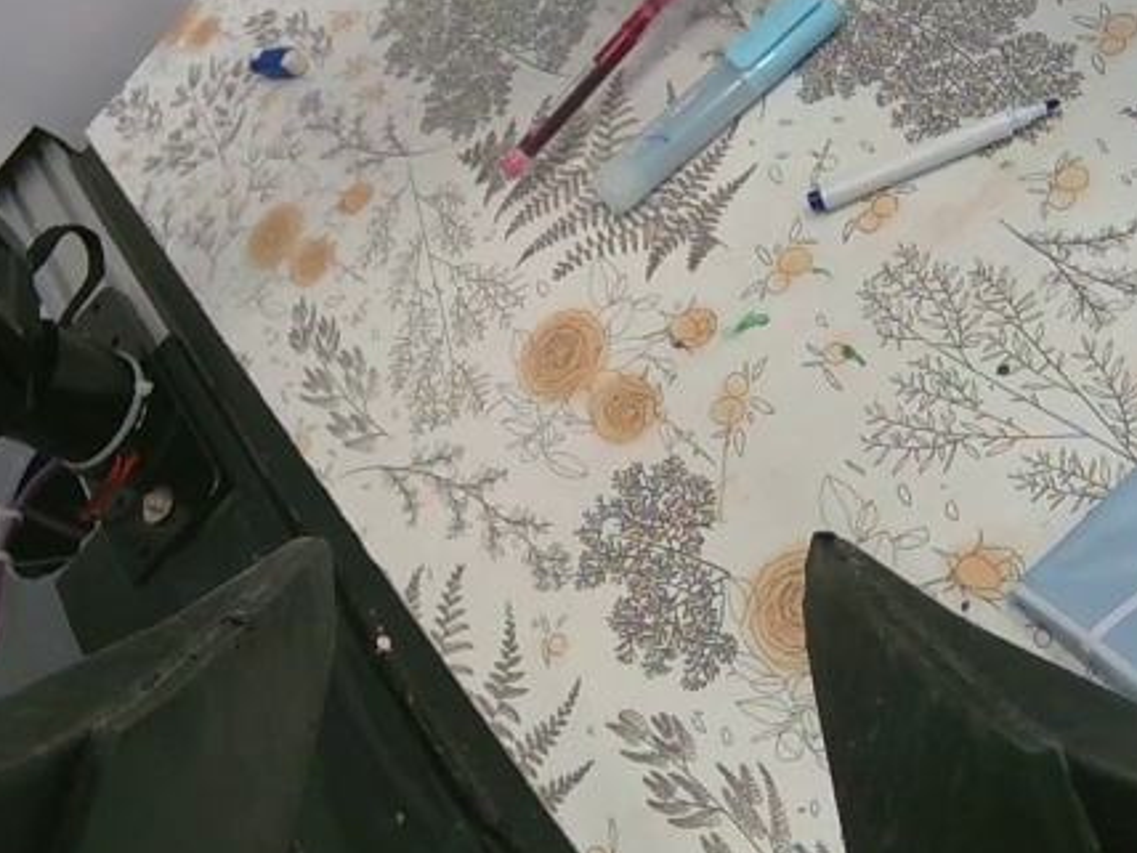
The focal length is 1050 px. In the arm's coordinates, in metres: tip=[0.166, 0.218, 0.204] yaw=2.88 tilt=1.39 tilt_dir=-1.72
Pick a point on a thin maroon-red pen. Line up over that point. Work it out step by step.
Thin maroon-red pen: at (628, 35)
Spot straight below the gripper: (911, 765)
Gap right in the image ≈ -0.070 m
Gap up in the image ≈ 0.300 m
Image right, in the arm's axes = (cos(yaw), sin(yaw)) = (cos(2.88), sin(2.88)) = (-0.966, 0.259)
Image up, in the arm's axes = (-sin(yaw), cos(yaw)) = (-0.259, -0.966)
Move = gap right × image right + gap up × image up = -0.070 × (-0.966, 0.259) + 0.300 × (-0.259, -0.966) = (-0.010, -0.308) m
New position = tip + move = (0.166, 0.218) + (-0.010, -0.308) = (0.156, -0.090) m
Distance to move = √((-0.010)² + (-0.308)²) = 0.308 m
Already lined up (within 0.02 m)? 0.308 ≥ 0.02, so no
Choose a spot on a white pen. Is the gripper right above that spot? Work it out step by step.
White pen: at (970, 136)
Spot straight below the gripper: (911, 765)
Gap right in the image ≈ 0.052 m
Gap up in the image ≈ 0.201 m
Image right, in the arm's axes = (cos(yaw), sin(yaw)) = (cos(2.88), sin(2.88)) = (-0.966, 0.259)
Image up, in the arm's axes = (-sin(yaw), cos(yaw)) = (-0.259, -0.966)
Move = gap right × image right + gap up × image up = 0.052 × (-0.966, 0.259) + 0.201 × (-0.259, -0.966) = (-0.102, -0.181) m
New position = tip + move = (0.166, 0.218) + (-0.102, -0.181) = (0.064, 0.037) m
Distance to move = √((-0.102)² + (-0.181)²) = 0.208 m
Lined up (within 0.02 m)? 0.208 ≥ 0.02, so no
